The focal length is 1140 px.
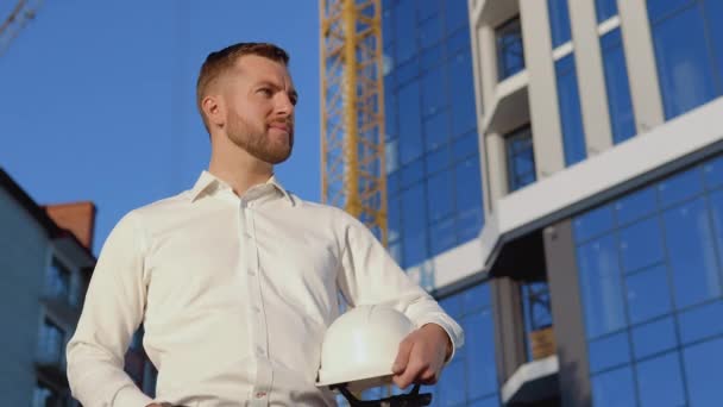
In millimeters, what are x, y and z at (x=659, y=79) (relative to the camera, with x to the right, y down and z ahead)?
(7645, -3189, 29141)

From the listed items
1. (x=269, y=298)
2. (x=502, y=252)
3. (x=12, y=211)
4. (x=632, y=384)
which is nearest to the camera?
(x=269, y=298)

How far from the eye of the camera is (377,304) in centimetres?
379

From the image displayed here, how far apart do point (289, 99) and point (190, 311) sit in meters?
0.87

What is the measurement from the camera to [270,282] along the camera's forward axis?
3.73m

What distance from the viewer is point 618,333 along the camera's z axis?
2892 centimetres

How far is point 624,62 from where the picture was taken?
3025 centimetres

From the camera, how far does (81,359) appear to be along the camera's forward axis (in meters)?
3.58

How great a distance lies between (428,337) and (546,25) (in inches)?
1251

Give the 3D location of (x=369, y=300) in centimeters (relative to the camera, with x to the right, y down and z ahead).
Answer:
(3, 34, 400)

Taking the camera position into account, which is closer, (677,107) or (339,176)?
(677,107)

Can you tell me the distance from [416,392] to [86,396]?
1.01 meters

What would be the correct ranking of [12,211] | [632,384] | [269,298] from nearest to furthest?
[269,298], [632,384], [12,211]

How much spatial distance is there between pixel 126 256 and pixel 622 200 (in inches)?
1072

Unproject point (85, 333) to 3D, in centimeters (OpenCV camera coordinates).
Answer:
(-89, 42, 367)

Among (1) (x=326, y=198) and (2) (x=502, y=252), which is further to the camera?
(1) (x=326, y=198)

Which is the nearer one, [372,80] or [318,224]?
[318,224]

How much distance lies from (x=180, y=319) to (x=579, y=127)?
2881 centimetres

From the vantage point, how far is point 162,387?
355 cm

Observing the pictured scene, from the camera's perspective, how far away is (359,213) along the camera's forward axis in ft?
158

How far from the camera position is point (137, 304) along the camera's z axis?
3828 millimetres

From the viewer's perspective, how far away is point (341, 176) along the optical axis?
173 ft

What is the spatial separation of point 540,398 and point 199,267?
102 feet
